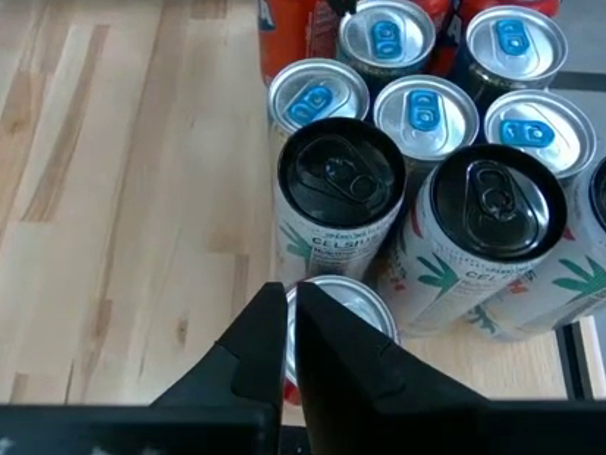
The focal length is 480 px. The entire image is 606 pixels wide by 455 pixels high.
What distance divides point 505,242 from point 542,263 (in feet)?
0.15

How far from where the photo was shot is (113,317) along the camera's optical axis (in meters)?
0.38

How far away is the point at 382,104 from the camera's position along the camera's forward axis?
0.817ft

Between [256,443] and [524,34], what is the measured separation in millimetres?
289

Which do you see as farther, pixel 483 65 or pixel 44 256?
pixel 44 256

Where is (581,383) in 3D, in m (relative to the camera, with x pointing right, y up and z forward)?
(0.195, -0.110, 0.357)

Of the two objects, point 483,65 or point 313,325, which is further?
point 483,65

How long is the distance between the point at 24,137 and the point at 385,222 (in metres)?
0.40

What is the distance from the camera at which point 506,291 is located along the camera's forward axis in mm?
272

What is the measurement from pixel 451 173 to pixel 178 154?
29.7 centimetres

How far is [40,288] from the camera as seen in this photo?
381 millimetres

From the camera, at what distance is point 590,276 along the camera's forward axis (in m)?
0.22

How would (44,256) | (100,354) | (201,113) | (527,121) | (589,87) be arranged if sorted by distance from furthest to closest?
(589,87) > (201,113) > (44,256) > (100,354) > (527,121)

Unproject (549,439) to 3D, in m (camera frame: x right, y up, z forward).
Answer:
(0.019, -0.016, 0.038)

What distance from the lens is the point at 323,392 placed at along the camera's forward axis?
0.08 metres

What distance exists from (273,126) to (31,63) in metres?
0.38

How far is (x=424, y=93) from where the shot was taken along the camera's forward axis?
25.2 cm

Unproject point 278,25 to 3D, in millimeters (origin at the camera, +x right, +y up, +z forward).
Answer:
(-18, 141, 334)

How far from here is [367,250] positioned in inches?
8.83

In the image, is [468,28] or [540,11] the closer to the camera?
[468,28]

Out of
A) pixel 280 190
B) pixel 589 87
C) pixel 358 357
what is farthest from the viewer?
pixel 589 87

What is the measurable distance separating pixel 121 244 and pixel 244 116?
17.0 centimetres

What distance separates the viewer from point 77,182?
42.3cm
